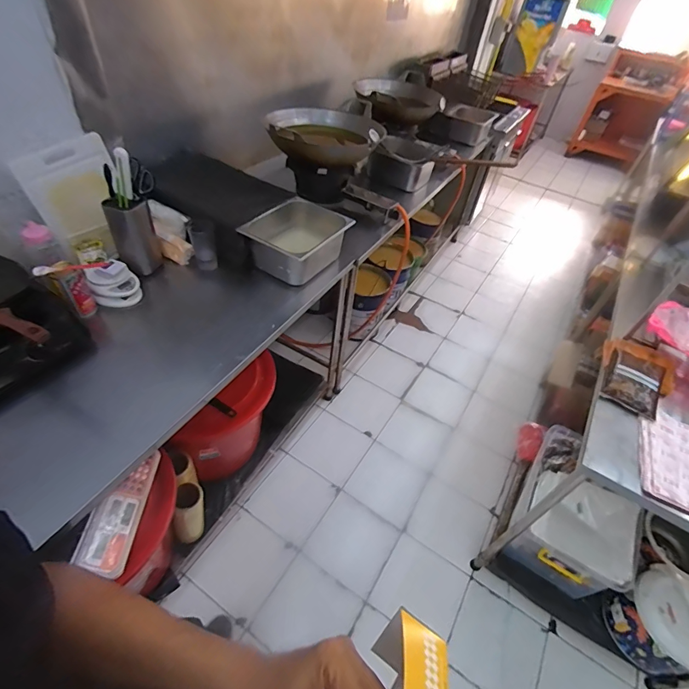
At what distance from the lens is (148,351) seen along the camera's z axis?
101.1 centimetres

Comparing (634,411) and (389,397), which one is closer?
(634,411)

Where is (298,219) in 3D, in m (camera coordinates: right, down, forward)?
(-0.164, -0.443, 1.381)

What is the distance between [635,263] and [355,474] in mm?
1528

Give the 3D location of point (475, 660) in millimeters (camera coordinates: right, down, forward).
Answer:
(441, 1064, 1313)

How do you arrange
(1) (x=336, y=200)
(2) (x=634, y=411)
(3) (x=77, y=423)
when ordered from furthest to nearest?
(1) (x=336, y=200) → (2) (x=634, y=411) → (3) (x=77, y=423)

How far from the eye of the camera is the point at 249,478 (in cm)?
153.3

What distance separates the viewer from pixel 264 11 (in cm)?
154.4

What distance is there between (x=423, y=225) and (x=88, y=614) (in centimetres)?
242.9

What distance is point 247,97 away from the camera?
1.708 m

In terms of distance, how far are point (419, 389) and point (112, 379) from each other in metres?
1.555

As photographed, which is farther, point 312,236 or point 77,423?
point 312,236

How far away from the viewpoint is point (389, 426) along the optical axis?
1.953 meters

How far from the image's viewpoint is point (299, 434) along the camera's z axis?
178.2 cm

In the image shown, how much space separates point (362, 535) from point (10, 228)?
150.0 centimetres

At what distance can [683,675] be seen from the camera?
1120 mm

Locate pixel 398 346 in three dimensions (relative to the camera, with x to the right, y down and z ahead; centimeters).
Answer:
(32.2, 1.5, 230.8)

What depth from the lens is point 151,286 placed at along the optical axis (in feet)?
3.706

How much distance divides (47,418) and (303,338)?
144.9 cm

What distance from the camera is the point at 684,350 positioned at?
3.586ft

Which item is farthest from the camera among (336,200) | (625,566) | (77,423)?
(336,200)

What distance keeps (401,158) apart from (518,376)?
4.486 feet

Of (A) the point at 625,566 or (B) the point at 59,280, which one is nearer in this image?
(B) the point at 59,280
